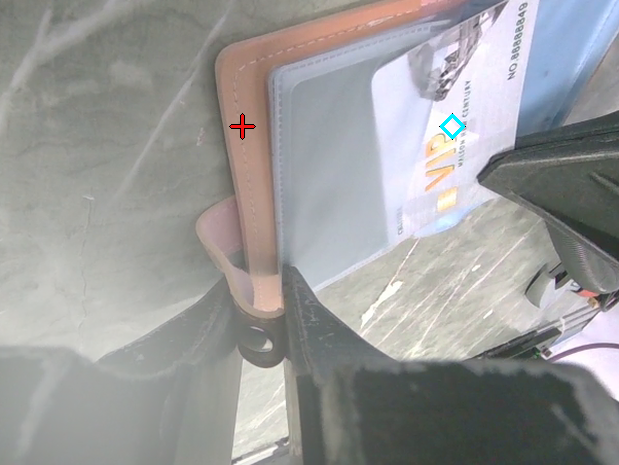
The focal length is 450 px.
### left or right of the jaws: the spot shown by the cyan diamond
Relative to the end effector, the spot shown by the cyan diamond falls on the right.

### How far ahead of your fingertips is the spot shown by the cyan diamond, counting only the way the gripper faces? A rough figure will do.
The approach-axis offset between the TCP and the spot shown by the cyan diamond is 0.03 metres.

